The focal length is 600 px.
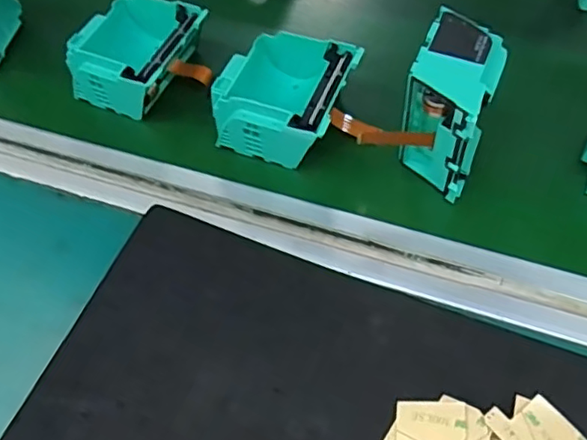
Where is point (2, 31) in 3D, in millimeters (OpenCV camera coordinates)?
(-216, -140, 449)

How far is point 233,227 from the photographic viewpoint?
1.066 ft

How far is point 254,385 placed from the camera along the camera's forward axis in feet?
0.92

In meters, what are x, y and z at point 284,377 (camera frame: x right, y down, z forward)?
(-0.004, 0.074, 0.280)

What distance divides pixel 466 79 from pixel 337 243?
10.7 cm

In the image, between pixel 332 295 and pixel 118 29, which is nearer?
pixel 332 295

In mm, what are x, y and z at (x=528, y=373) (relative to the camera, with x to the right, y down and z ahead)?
(107, 69, 268)

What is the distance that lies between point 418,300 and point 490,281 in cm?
4.2

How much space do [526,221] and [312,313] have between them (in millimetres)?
141

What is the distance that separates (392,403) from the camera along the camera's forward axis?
0.876ft

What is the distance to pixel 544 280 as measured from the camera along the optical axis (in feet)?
1.00

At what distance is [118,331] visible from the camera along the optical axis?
0.30 metres

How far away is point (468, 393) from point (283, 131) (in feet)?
0.55

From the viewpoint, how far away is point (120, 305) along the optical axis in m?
0.30

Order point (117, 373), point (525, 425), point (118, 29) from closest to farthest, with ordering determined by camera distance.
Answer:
point (525, 425) < point (117, 373) < point (118, 29)

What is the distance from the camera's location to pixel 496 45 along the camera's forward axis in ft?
1.00

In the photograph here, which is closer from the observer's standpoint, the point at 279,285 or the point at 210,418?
the point at 210,418

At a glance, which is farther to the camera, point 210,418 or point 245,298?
point 245,298

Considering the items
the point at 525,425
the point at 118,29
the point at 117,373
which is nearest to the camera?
the point at 525,425

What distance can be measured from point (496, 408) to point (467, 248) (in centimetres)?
9.1

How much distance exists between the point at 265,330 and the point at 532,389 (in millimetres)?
126

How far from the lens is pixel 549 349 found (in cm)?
27.5

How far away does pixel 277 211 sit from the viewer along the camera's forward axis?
0.34 meters
